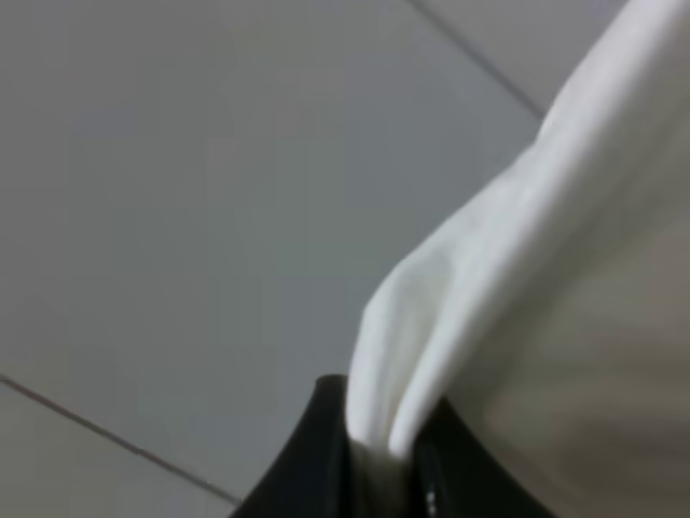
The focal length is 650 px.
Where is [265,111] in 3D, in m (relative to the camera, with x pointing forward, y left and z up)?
(0.367, 0.045, 0.080)

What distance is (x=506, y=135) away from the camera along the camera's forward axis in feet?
1.255

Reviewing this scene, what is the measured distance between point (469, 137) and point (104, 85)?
0.205 m

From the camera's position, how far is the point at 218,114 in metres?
0.365

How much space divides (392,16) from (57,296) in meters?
0.245

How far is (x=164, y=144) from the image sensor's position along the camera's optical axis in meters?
0.365

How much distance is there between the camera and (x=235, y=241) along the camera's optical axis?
0.378 meters

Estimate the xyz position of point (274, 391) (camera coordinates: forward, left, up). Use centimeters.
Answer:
(39.8, 4.3, -8.2)

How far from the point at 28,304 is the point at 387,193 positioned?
0.213 m

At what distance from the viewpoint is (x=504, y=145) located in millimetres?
384

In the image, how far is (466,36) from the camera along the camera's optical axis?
36.9 cm

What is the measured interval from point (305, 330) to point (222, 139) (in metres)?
0.121

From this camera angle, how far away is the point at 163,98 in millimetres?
362

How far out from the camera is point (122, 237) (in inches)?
14.64

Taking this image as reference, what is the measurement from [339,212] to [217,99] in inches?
3.62

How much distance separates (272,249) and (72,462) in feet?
0.557

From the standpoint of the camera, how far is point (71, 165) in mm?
362

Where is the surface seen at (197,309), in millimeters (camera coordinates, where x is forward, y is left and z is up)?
(384, 86, -31)
